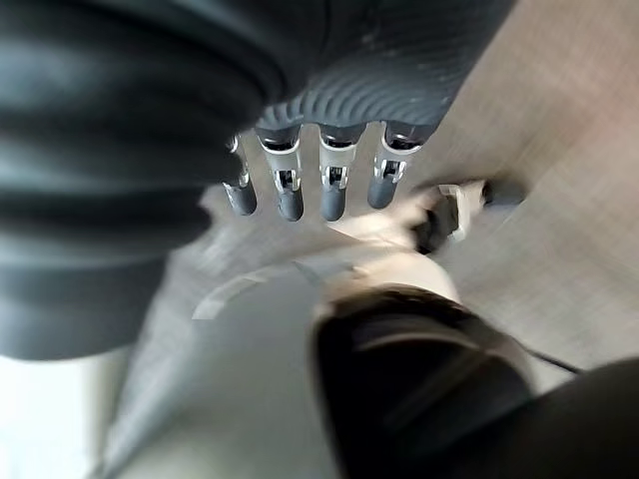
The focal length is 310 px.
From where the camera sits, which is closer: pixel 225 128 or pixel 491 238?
pixel 225 128

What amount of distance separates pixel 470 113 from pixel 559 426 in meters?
0.556

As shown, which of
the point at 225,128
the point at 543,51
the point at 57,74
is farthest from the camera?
the point at 543,51

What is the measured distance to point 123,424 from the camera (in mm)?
141

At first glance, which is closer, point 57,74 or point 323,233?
point 57,74

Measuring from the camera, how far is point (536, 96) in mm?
498

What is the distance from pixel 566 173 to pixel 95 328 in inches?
26.36

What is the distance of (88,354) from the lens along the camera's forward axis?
3.46 inches

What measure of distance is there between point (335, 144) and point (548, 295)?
0.623 m

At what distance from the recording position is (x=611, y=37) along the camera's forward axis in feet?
1.503

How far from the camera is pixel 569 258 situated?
1.818ft

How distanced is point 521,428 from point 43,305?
131 millimetres

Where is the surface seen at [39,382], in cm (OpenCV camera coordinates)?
(-7.8, 3.8, 9.3)

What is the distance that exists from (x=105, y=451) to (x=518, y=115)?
64.8 centimetres

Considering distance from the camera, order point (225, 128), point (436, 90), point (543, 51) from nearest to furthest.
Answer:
point (225, 128) → point (436, 90) → point (543, 51)

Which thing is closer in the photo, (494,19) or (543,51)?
(494,19)

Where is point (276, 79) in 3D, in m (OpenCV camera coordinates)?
(-0.006, -0.037, 0.067)

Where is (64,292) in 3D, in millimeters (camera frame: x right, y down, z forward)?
(-52, 8, 69)

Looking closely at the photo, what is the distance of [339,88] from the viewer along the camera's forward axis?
0.291ft

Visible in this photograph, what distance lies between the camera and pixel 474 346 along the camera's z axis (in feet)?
0.489

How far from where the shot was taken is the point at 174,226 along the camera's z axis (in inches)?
2.60

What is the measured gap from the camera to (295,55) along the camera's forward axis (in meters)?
0.064

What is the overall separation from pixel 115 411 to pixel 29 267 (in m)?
0.074
